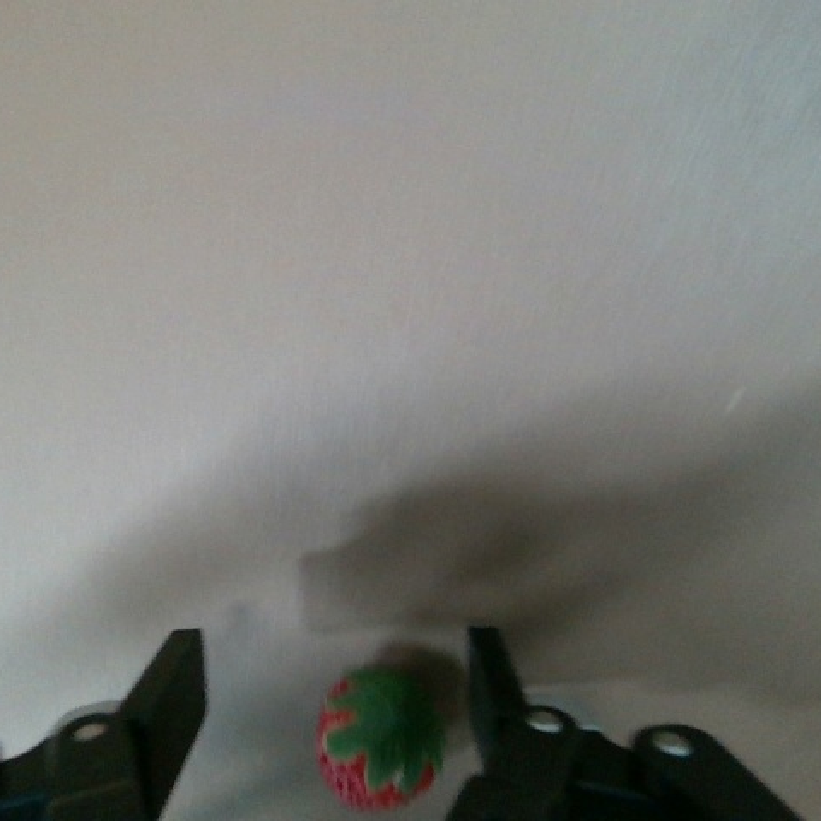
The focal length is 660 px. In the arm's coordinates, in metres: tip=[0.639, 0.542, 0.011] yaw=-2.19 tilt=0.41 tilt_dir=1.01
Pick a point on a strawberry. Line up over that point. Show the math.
Strawberry: at (380, 727)
Where the gripper would land: (343, 646)
Gap right in the picture ≈ 0.016 m
Gap up in the picture ≈ -0.009 m
Picture right, in the arm's axes = (cos(yaw), sin(yaw)) = (cos(-2.19), sin(-2.19)) = (-0.580, -0.814)
Picture up, in the arm's axes = (-sin(yaw), cos(yaw)) = (0.814, -0.580)
Move = gap right × picture right + gap up × picture up = 0.016 × (-0.580, -0.814) + (-0.009) × (0.814, -0.580) = (-0.017, -0.008) m
New position = tip + move = (0.639, 0.542) + (-0.017, -0.008) = (0.622, 0.534) m
Length of the move = √((-0.017)² + (-0.008)²) = 0.019 m
Lined up before the move (within 0.02 m)? 0.019 < 0.02, so yes
